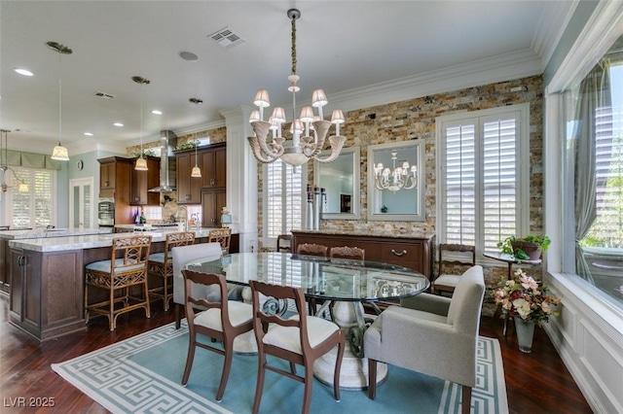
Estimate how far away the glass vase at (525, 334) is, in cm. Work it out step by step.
Endpoints: (524, 320), (521, 351)
True size ~ 29.1 cm
Size in pixels = sqrt((524 - 521)**2 + (351 - 320)**2) = 31 px
Focal length ~ 300 px
Depth = focal length * true size / size in pixels = 300 * 29.1 / 31 = 281.6 cm
